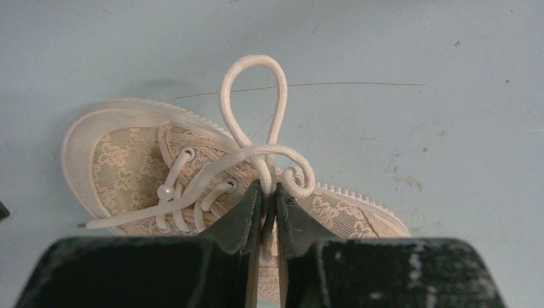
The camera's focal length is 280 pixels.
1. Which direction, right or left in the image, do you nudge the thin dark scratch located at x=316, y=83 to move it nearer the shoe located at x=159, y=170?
left
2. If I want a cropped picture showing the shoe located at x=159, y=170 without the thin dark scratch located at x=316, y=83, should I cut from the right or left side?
right
